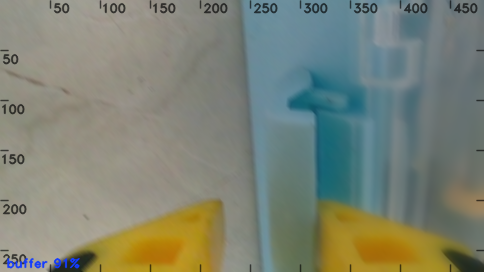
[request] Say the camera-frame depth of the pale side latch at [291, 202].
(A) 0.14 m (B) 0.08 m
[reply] B
